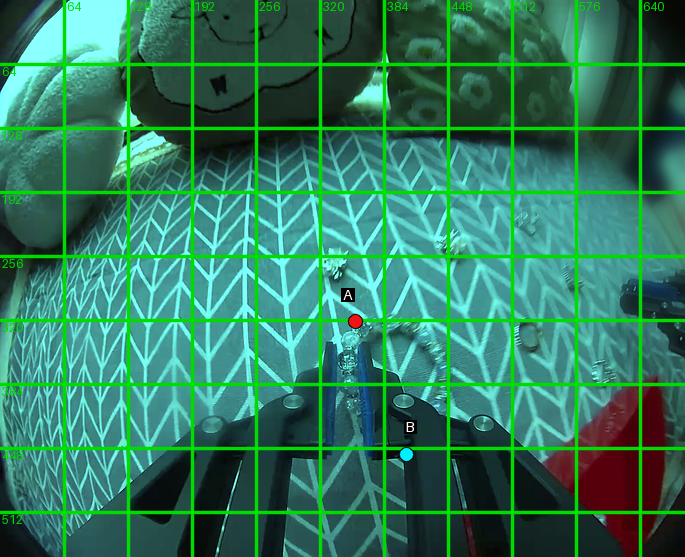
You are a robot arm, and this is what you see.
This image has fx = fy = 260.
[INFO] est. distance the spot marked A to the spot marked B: 9.8 centimeters
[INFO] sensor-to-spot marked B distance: 6.3 centimeters
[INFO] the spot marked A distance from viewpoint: 15.7 centimeters
